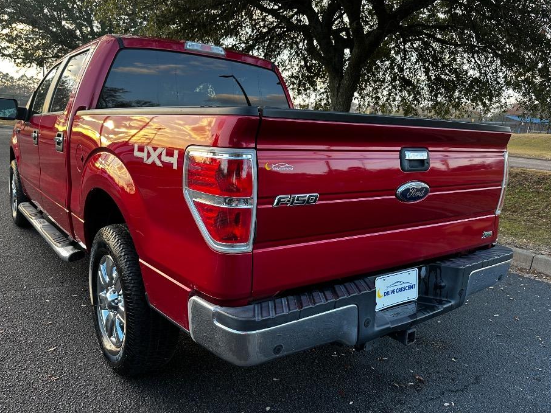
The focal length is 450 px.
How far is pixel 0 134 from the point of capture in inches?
756

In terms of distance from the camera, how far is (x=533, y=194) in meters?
9.01

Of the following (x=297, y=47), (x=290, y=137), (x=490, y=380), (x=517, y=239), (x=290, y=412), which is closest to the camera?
(x=290, y=137)

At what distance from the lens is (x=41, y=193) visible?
4.11 metres

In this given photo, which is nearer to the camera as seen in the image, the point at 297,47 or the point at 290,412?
the point at 290,412

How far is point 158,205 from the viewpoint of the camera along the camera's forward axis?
6.83 feet

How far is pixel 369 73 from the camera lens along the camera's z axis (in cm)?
1238

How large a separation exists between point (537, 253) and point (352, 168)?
13.4 ft

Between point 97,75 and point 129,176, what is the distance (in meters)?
1.31

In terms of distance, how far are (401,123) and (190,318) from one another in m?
1.36

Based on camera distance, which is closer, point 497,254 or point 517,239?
point 497,254

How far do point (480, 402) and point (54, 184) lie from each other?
338 centimetres

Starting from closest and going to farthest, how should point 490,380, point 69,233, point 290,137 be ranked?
point 290,137, point 490,380, point 69,233

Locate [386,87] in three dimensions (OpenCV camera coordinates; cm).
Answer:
(313, -335, 1282)

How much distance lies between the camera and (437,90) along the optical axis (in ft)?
38.9

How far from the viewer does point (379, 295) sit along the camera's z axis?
7.56 feet

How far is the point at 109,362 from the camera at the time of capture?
266 centimetres

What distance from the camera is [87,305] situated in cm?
354

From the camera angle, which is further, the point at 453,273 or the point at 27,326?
the point at 27,326

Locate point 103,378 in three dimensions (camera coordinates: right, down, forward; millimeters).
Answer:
(-999, 999, 2603)

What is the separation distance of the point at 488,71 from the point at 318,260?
10642mm

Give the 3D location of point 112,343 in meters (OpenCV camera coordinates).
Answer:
(-0.98, 0.82, 2.68)

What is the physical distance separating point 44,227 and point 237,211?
2.80 meters
